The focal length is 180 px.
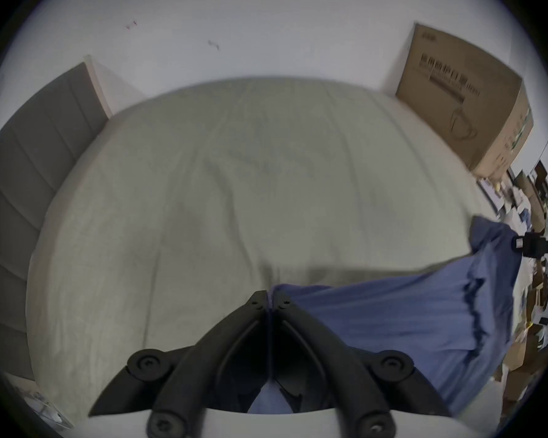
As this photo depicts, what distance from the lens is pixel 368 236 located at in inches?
8.05

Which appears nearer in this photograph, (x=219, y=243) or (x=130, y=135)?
(x=219, y=243)

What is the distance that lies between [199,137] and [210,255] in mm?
240

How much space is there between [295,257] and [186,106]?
485 millimetres

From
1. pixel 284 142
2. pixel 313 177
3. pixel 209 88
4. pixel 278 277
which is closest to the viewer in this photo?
pixel 278 277

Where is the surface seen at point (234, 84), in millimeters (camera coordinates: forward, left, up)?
(477, 132, 464)

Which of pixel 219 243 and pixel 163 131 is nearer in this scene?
pixel 219 243

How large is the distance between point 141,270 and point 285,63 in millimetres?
849

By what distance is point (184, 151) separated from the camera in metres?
0.275

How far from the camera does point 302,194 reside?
0.761 ft

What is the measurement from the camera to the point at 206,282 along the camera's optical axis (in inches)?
6.69

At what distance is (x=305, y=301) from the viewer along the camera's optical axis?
14.9 centimetres

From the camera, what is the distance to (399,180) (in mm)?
263

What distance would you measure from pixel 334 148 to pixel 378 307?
26.2 cm

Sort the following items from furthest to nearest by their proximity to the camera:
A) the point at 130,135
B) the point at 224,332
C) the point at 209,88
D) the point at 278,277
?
1. the point at 209,88
2. the point at 130,135
3. the point at 278,277
4. the point at 224,332

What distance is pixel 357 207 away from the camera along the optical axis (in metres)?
0.226

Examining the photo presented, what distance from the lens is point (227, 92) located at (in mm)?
432

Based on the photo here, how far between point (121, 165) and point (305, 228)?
0.380m

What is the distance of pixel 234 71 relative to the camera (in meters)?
0.555

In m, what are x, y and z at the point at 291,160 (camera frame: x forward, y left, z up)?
(0.265, -0.027, 0.092)

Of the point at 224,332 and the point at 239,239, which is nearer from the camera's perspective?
the point at 224,332

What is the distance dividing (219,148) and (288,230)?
0.623 ft

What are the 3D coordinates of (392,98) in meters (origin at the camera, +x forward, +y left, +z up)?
(0.583, -0.577, 0.577)
